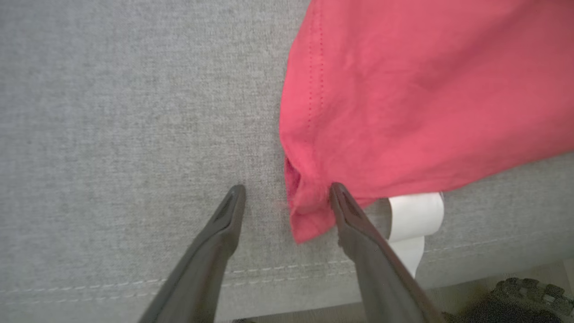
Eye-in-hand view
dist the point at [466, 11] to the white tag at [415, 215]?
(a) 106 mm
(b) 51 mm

a

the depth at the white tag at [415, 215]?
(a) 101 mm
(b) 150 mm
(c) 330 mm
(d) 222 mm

a

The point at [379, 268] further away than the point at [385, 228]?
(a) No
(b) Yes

a

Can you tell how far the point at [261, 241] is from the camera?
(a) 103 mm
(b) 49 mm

a

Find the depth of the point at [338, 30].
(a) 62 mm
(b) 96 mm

b

